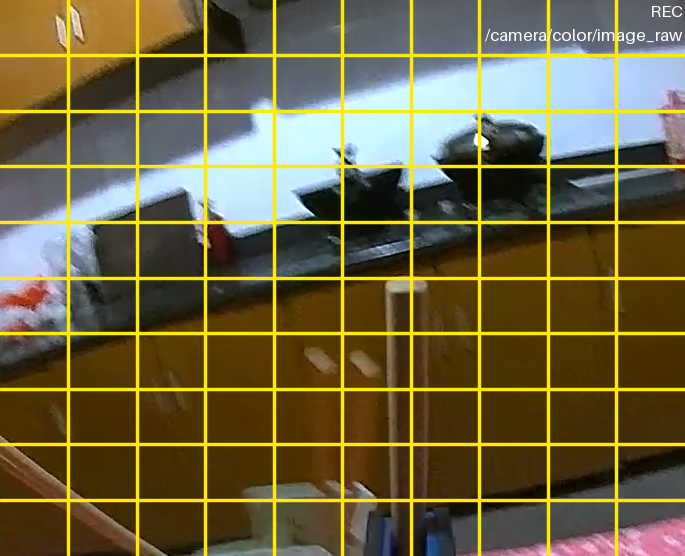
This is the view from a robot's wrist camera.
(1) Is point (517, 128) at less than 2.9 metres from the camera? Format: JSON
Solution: {"result": true}
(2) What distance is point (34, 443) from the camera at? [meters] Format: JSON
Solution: {"result_m": 1.67}
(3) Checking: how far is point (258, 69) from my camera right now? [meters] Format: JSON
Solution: {"result_m": 1.95}
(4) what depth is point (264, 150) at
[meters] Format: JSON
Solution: {"result_m": 1.99}
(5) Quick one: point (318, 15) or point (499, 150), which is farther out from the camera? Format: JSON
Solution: {"result": "point (318, 15)"}
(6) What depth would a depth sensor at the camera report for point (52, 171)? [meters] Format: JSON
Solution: {"result_m": 2.13}
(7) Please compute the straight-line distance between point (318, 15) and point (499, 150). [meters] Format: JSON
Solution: {"result_m": 0.83}
